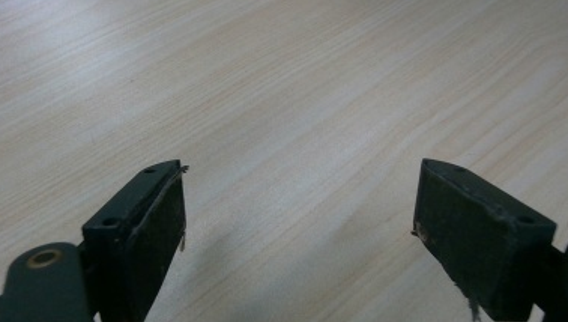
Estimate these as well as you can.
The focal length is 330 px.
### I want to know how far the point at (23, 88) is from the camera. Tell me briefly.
152 mm from the camera.

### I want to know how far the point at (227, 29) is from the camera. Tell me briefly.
174 mm from the camera.

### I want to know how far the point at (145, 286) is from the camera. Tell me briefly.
71 mm from the camera.

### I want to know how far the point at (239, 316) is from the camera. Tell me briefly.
107 mm from the camera.

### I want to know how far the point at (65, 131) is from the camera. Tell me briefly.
140 mm from the camera.

